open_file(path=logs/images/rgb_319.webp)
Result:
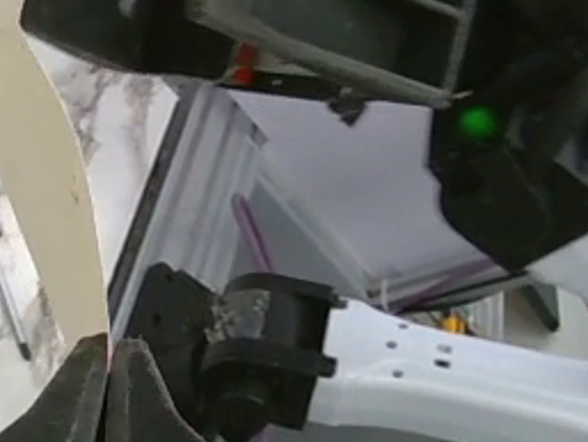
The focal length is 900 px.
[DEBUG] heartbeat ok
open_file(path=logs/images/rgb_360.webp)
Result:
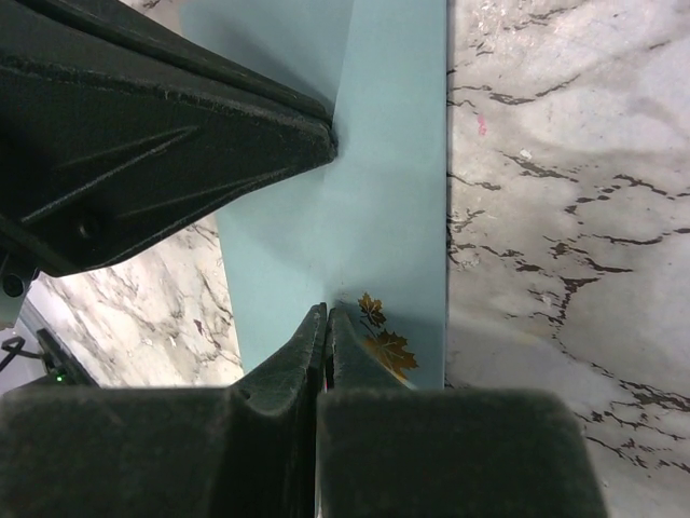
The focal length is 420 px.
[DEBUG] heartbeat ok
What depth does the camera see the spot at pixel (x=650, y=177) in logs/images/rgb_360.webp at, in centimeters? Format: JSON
{"result_cm": 8.2}

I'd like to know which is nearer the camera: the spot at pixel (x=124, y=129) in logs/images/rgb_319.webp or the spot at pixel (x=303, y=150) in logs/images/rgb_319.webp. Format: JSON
{"result": "spot at pixel (x=124, y=129) in logs/images/rgb_319.webp"}

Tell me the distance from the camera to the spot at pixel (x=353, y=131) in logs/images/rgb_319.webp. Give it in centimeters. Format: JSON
{"result_cm": 81.8}

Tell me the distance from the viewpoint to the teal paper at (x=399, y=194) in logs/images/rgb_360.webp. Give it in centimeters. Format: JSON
{"result_cm": 12.0}

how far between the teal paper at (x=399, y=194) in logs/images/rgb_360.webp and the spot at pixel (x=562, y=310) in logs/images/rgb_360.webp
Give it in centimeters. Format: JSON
{"result_cm": 5.2}

